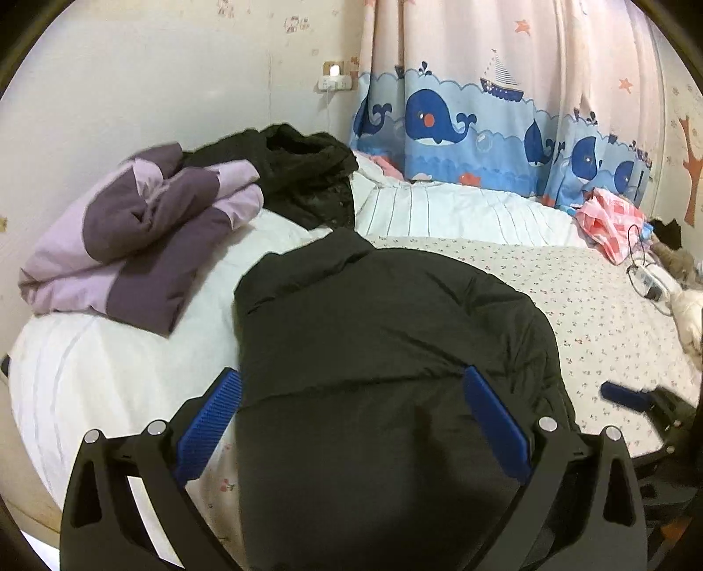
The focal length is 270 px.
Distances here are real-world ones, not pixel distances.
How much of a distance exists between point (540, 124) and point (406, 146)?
0.718 meters

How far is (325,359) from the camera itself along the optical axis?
172mm

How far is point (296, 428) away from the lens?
14.0 centimetres

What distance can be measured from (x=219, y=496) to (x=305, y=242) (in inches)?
21.05

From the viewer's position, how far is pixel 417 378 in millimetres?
160

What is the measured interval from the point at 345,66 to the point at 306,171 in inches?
31.54

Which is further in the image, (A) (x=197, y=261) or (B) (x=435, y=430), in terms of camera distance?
(A) (x=197, y=261)

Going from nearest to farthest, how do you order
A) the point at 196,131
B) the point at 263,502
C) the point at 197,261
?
the point at 263,502 → the point at 197,261 → the point at 196,131

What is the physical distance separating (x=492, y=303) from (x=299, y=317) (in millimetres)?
166

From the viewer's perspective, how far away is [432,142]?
0.941m

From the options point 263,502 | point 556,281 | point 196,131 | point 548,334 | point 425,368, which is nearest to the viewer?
point 263,502

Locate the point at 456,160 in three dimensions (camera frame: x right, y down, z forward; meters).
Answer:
(0.432, -0.547, 0.967)

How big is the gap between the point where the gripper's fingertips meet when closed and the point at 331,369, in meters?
0.041

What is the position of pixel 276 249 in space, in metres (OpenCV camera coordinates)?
(-0.140, -0.078, 0.482)

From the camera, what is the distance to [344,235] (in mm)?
294

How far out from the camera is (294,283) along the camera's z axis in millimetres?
249

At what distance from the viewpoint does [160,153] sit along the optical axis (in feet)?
1.071

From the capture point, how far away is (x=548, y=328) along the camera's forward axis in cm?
20.4

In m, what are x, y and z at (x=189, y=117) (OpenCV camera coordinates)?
(-0.495, -0.531, 0.579)

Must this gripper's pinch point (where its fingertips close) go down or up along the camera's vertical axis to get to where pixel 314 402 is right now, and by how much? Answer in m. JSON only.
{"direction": "down", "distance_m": 0.032}

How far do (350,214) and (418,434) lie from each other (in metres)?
0.691

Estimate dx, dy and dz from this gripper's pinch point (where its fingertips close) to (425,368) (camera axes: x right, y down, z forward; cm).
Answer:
(4.7, 1.5, 3.4)

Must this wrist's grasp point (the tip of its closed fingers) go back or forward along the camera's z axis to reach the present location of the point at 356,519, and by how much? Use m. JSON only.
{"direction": "back", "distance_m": 0.036}

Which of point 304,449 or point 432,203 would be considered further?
point 432,203

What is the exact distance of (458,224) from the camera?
0.757 m

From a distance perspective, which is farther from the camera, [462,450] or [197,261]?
[197,261]

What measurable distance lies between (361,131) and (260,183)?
2.270 ft
